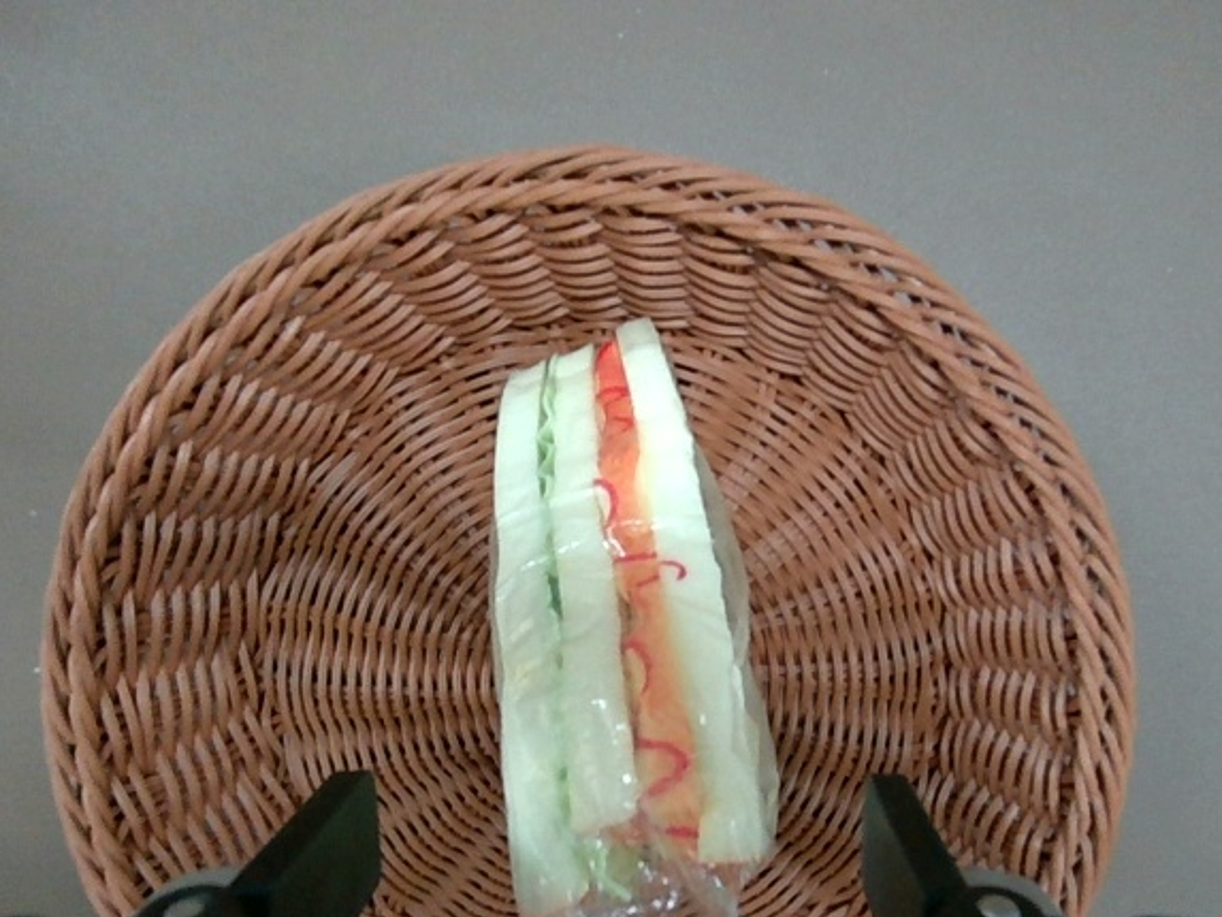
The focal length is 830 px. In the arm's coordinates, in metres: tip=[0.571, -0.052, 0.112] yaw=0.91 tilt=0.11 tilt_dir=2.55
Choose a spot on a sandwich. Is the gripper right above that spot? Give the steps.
Sandwich: pixel (617, 638)
Spot straight below the gripper: (626, 787)
Offset right in the image ≈ -0.001 m
Offset up in the image ≈ 0.029 m
Image right, in the arm's axes = (cos(yaw), sin(yaw)) = (cos(0.91), sin(0.91)) = (0.614, 0.790)
Image up, in the arm's axes = (-sin(yaw), cos(yaw)) = (-0.790, 0.614)
Move = offset right * image right + offset up * image up = -0.001 * (0.614, 0.790) + 0.029 * (-0.790, 0.614) = (-0.024, 0.017) m
Target = tip + move = (0.571, -0.052) + (-0.024, 0.017) = (0.547, -0.035) m
Length of the move = sqrt((-0.024)^2 + 0.017^2) = 0.029 m
Lined up (within 0.02 m)? 0.029 >= 0.02, so no
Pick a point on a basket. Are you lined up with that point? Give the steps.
Basket: pixel (259, 553)
Spot straight below the gripper: (626, 787)
Offset right in the image ≈ -0.122 m
Offset up in the image ≈ 0.038 m
Image right, in the arm's axes = (cos(yaw), sin(yaw)) = (cos(0.91), sin(0.91)) = (0.614, 0.790)
Image up, in the arm's axes = (-sin(yaw), cos(yaw)) = (-0.790, 0.614)
Move = offset right * image right + offset up * image up = -0.122 * (0.614, 0.790) + 0.038 * (-0.790, 0.614) = (-0.105, -0.073) m
Target = tip + move = (0.571, -0.052) + (-0.105, -0.073) = (0.466, -0.125) m
Length of the move = sqrt((-0.105)^2 + (-0.073)^2) = 0.128 m
Lined up (within 0.02 m)? 0.128 >= 0.02, so no
